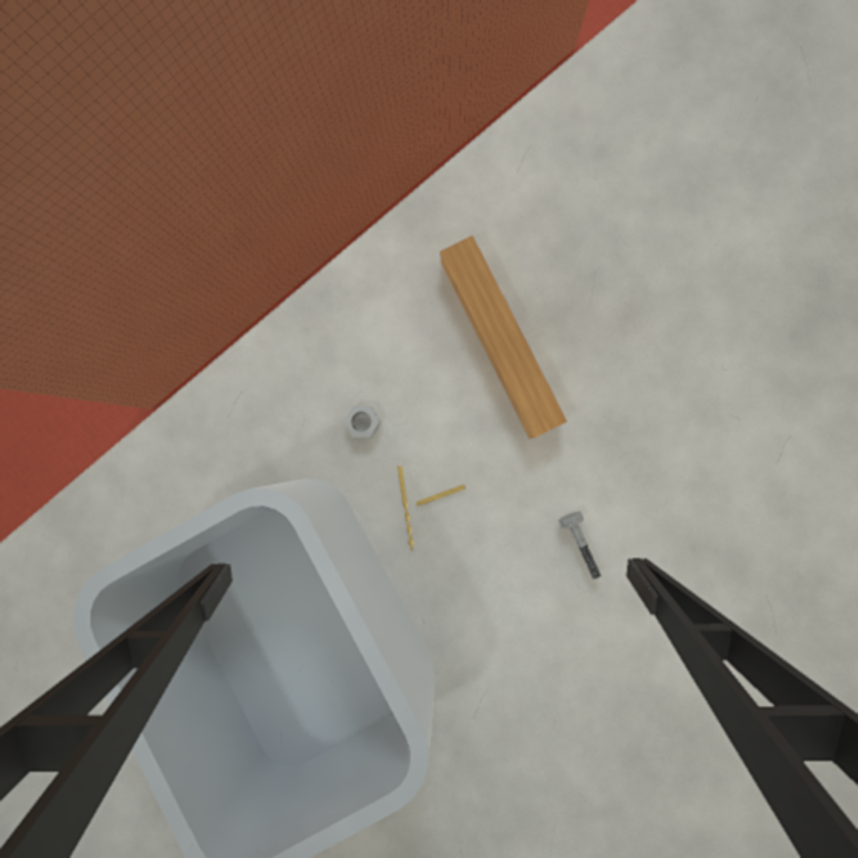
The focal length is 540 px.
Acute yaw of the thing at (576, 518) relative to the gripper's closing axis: 67°
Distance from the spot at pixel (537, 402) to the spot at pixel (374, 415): 3.9 inches
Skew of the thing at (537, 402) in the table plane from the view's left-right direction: 64°
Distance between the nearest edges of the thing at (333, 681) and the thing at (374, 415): 1.3 inches
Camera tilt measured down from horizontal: 86°
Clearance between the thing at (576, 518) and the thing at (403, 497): 3.5 inches
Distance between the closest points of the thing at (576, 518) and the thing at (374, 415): 4.9 inches
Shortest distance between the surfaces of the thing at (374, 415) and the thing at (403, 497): 0.9 inches
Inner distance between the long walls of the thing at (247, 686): 4.2 inches
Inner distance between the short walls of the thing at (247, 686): 5.7 inches
